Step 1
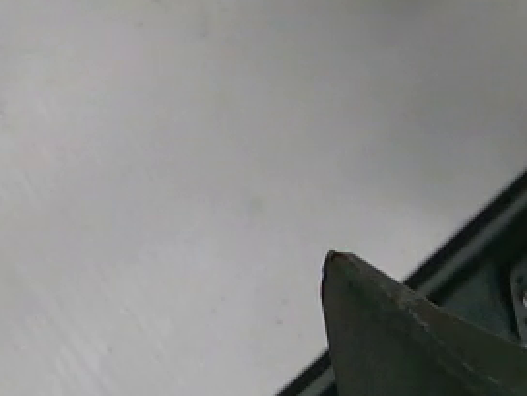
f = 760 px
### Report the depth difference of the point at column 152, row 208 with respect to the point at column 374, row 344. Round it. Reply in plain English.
The gap is 8 in.

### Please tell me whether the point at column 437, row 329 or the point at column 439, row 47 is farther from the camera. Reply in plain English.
The point at column 439, row 47 sits farther back.

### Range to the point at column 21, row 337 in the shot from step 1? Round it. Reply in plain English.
12 in.

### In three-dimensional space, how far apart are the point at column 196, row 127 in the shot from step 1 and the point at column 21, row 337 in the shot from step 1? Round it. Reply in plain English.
Looks like 5 in.

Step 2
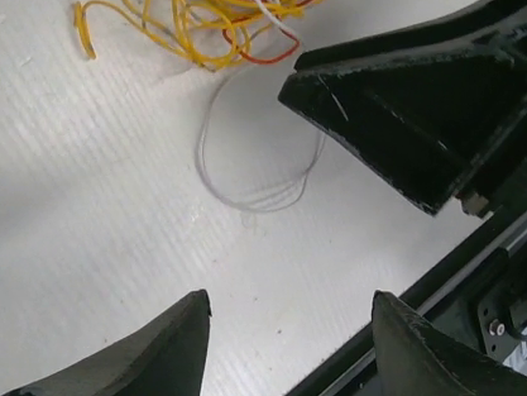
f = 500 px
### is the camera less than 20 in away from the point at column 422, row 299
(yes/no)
yes

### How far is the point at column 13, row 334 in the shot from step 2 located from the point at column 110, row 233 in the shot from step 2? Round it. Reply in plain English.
My estimate is 2 in.

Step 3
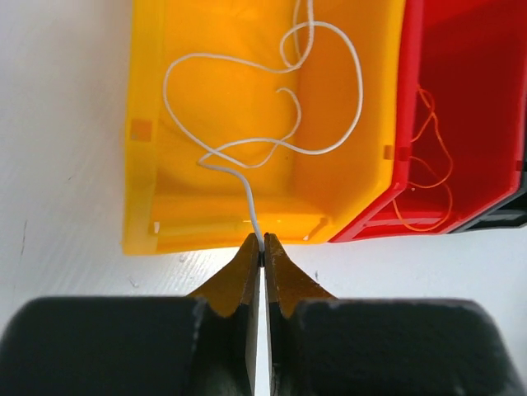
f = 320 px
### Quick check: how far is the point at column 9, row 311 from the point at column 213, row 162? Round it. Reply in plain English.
About 5 in, straight-line.

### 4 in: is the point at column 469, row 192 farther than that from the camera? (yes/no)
yes

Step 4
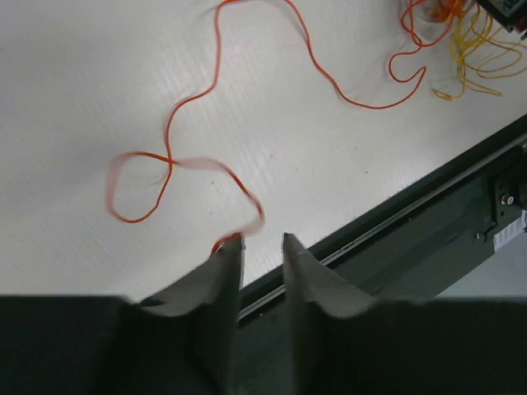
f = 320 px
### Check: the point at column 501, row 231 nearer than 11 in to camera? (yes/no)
no

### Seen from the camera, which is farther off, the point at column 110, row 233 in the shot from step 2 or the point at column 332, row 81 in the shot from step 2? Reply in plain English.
Farther: the point at column 110, row 233 in the shot from step 2

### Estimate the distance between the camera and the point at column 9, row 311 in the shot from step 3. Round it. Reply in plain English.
About 6 in.

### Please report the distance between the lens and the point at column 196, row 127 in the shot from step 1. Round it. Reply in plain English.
About 13 in from the camera.

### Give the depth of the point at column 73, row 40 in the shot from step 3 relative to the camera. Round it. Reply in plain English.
Roughly 6 in.

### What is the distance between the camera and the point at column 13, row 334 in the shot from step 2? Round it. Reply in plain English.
It's roughly 9 in from the lens.

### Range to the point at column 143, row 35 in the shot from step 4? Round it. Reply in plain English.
Depth: 8 in.

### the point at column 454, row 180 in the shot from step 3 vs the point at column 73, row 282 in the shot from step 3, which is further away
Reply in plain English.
My answer is the point at column 454, row 180 in the shot from step 3.

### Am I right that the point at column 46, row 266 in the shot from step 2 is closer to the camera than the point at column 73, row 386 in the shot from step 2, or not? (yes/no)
no

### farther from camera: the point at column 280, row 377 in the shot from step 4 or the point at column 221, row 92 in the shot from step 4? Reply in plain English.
Probably the point at column 280, row 377 in the shot from step 4.

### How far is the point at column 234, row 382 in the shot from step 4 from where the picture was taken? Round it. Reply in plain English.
Estimated at 13 in.

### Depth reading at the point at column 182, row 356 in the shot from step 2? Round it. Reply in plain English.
I'd say 5 in.

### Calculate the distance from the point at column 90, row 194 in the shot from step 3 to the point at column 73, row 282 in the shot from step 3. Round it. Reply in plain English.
That's roughly 2 in.

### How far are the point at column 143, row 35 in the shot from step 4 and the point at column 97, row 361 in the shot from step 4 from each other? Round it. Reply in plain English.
Somewhere around 9 in.

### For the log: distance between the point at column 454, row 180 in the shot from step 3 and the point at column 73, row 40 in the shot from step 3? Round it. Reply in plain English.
Approximately 10 in.

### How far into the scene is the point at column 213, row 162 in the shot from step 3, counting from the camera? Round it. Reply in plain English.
Maybe 8 in.

